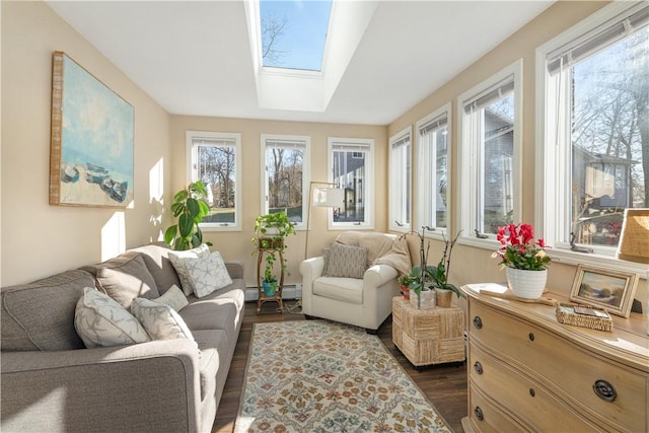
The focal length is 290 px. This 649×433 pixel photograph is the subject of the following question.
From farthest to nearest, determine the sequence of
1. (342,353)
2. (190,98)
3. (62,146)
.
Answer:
(190,98) > (342,353) > (62,146)

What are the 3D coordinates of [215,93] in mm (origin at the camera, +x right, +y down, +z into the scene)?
(-1194, -1344, 3166)

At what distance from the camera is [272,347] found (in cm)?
267

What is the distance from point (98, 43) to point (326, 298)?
301cm

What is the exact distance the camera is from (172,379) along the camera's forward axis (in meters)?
1.19

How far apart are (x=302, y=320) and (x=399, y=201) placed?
210 cm

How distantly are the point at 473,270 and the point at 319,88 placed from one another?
2.76 metres

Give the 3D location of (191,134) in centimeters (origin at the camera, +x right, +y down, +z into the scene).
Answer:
(-182, -112, 394)

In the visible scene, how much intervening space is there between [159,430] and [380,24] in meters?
2.56

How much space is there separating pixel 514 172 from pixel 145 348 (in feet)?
8.17

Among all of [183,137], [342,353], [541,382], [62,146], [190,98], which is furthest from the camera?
[183,137]

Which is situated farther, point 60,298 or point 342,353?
point 342,353

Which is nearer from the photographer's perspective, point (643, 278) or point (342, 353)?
point (643, 278)

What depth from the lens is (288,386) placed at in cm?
208

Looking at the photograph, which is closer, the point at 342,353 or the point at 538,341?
the point at 538,341

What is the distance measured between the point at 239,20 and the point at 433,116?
82.3 inches

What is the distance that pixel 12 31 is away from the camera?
1.56 m

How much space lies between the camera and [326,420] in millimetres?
1771

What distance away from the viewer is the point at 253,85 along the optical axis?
297cm

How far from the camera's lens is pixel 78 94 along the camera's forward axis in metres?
2.04

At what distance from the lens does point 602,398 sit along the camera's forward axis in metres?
1.00

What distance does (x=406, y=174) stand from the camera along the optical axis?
3961 millimetres

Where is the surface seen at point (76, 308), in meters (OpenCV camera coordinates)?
(-1.18, 0.44, 1.38)
